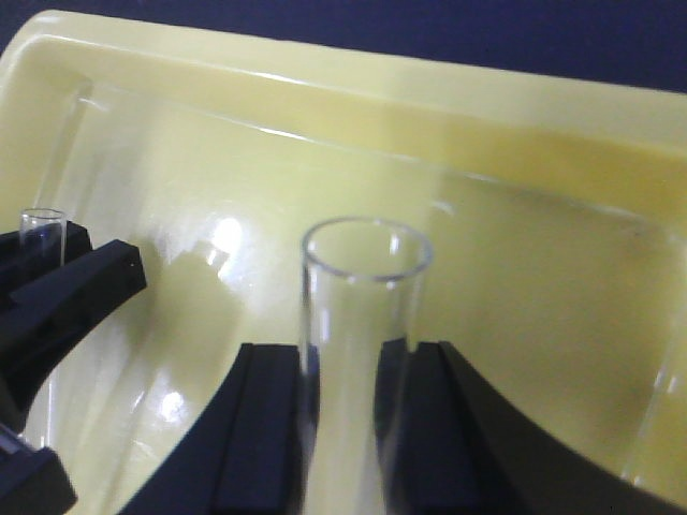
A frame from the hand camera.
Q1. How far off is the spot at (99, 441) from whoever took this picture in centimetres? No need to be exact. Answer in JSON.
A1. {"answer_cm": 23}

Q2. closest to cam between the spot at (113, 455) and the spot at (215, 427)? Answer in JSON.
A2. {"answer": "spot at (215, 427)"}

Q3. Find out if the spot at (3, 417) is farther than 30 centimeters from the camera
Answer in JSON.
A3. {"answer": false}

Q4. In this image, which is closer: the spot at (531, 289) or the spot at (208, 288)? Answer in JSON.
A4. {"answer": "spot at (531, 289)"}

